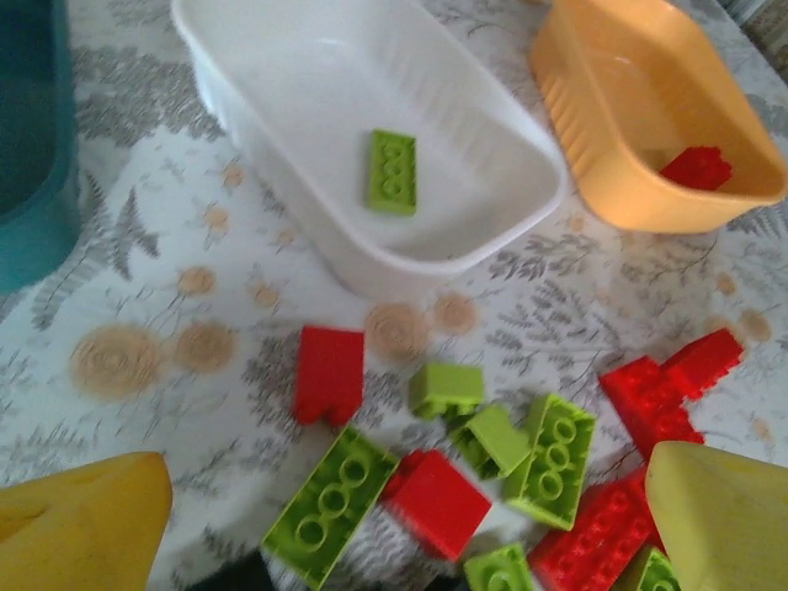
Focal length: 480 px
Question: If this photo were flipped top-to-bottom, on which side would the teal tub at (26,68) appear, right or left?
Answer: left

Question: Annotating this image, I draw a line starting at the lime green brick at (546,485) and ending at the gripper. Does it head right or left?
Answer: left

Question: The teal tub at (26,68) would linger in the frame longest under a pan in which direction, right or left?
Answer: left

